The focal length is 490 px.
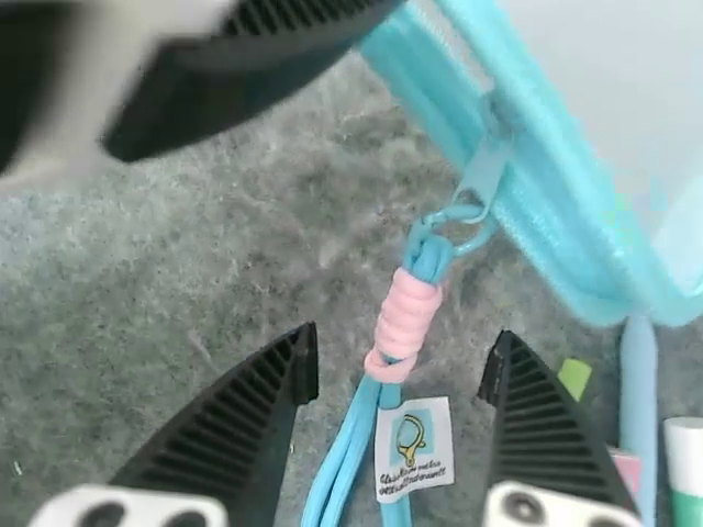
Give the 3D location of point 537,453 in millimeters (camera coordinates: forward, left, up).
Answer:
(89, -31, -34)

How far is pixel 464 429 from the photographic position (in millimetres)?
171

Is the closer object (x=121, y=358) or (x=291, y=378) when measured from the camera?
(x=291, y=378)

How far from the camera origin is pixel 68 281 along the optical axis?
172 mm

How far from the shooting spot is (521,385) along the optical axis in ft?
0.356

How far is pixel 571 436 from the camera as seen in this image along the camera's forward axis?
0.304ft

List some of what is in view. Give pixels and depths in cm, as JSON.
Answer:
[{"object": "small white tag", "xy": [414, 445], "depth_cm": 17.0}, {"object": "blue strap", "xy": [349, 473], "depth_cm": 16.6}, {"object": "pink wrap", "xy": [405, 318], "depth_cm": 15.8}]

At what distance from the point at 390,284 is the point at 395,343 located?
0.079 ft

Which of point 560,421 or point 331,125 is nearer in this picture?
point 560,421

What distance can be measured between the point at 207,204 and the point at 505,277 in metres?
0.110

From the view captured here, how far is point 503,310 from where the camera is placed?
177 millimetres

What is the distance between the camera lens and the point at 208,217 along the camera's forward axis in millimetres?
176

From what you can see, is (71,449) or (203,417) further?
(71,449)

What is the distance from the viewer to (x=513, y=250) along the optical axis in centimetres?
18.0

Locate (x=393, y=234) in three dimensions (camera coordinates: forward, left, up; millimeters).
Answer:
(178, -11, 11)

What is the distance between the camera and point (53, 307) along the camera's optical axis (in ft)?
0.560

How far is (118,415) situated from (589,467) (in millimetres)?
147

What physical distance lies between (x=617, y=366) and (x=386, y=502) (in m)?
0.094
